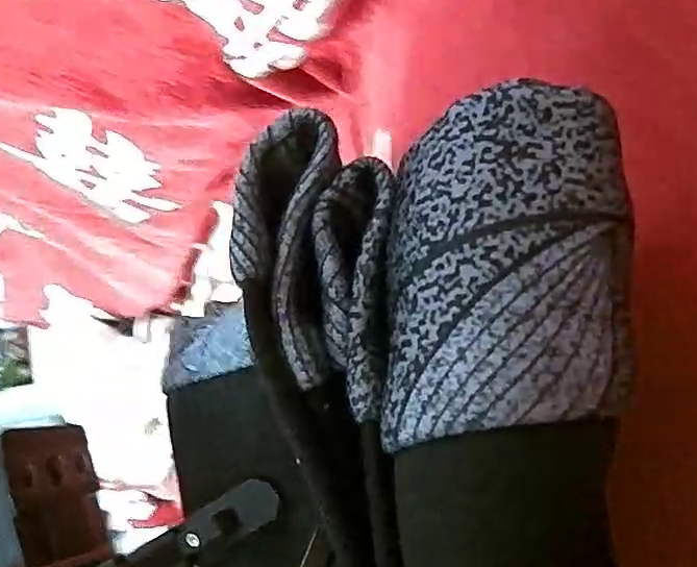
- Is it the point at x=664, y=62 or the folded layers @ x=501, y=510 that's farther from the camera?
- The point at x=664, y=62.
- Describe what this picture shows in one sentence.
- Folded black fabric with blue-grey patterned bands is in front of red cloth with white markings, with dark gripper parts at the lower left.
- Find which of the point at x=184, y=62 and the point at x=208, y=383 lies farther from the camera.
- The point at x=184, y=62.
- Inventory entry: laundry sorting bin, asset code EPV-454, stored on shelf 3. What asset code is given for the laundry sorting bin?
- The asset code is EPV-454.
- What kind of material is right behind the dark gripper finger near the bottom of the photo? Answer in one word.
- Fabric
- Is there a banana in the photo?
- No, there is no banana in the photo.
